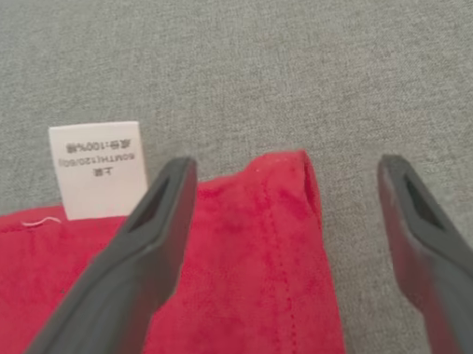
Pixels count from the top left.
**Question:** Looking at the label, how wide is it?
**Answer:** 24 mm.

**Question:** I want to know how far the label is from the camera.
(A) 230 mm
(B) 721 mm
(C) 407 mm
(D) 130 mm
**Answer:** (D) 130 mm

